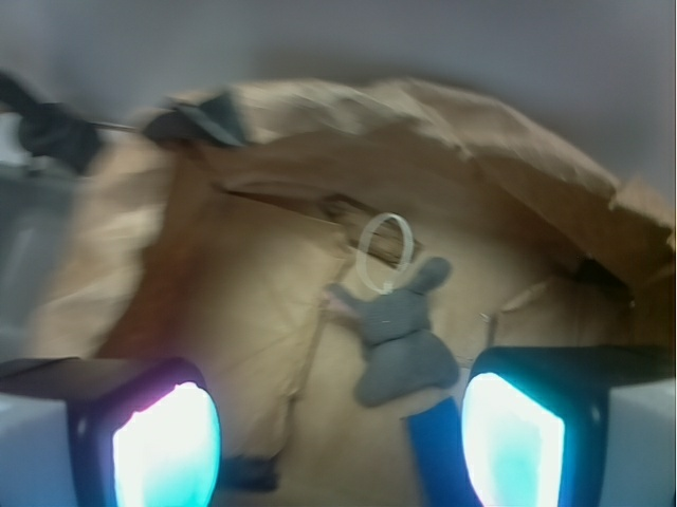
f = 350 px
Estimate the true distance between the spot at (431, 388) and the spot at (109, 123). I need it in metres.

0.340 metres

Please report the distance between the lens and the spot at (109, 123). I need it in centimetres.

30.4 centimetres

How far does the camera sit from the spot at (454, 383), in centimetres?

20.3 centimetres

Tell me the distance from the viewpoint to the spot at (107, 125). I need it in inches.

12.0 inches

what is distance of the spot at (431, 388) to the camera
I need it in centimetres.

20.2 centimetres

